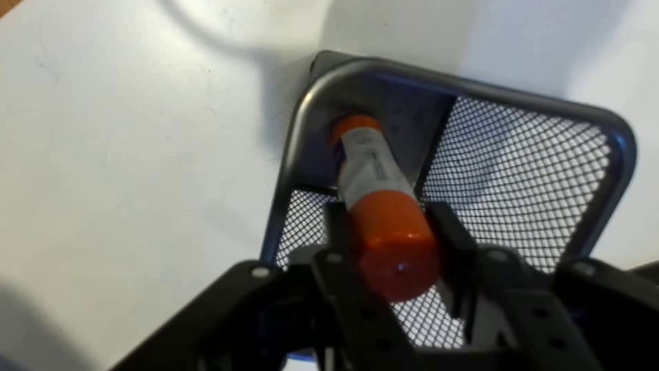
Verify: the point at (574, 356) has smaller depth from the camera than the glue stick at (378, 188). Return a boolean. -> True
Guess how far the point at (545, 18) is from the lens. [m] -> 0.238 m from the camera.
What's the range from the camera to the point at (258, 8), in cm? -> Its depth is about 22.0 cm.
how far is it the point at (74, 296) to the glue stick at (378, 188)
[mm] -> I'd say 200 mm.
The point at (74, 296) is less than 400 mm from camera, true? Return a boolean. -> True
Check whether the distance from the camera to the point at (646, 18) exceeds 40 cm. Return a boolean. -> False
